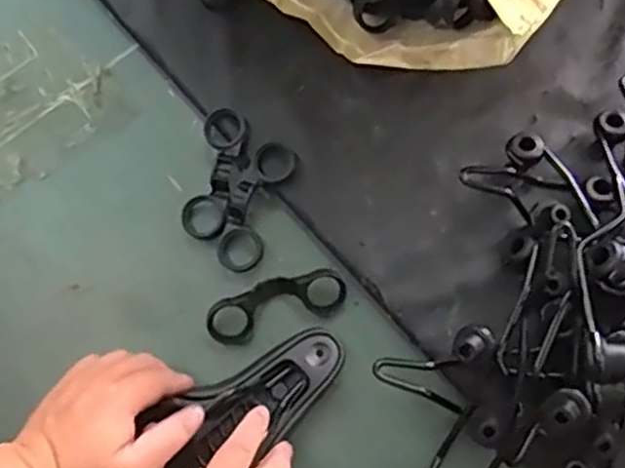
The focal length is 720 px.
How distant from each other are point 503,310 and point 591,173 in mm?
163

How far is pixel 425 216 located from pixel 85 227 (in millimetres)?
324

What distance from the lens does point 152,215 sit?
2.264 feet

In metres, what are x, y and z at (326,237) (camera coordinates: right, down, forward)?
(0.013, 0.003, 0.680)

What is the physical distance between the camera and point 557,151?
693mm

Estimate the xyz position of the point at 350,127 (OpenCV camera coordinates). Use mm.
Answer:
(38, -105, 706)

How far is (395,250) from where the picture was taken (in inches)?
26.42

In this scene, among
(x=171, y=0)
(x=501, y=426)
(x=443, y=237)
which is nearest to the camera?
(x=501, y=426)

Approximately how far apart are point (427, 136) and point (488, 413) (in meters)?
0.267

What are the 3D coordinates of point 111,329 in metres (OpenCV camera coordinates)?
(-0.185, 0.088, 0.670)

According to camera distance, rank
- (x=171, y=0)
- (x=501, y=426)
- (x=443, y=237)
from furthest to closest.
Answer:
1. (x=171, y=0)
2. (x=443, y=237)
3. (x=501, y=426)

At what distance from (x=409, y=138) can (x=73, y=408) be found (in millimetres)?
389

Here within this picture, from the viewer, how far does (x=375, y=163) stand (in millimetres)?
700

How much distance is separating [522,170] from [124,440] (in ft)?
1.380

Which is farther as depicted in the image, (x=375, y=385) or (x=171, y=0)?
(x=171, y=0)

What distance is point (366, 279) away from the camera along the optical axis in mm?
659

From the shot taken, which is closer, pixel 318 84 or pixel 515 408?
pixel 515 408

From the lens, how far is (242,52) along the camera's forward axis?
715mm

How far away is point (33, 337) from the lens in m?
0.670

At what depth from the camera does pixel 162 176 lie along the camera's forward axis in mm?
698

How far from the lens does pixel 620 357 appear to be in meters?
0.508

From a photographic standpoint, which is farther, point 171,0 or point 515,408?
point 171,0

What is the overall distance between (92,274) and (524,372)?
0.402 meters
